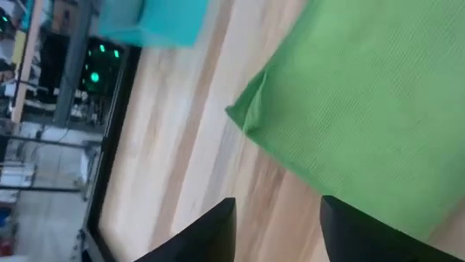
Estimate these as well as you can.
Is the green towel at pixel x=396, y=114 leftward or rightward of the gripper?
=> Right
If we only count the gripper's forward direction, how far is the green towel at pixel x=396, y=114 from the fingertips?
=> 2.4 inches
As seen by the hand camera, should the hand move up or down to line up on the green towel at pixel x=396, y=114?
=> Up
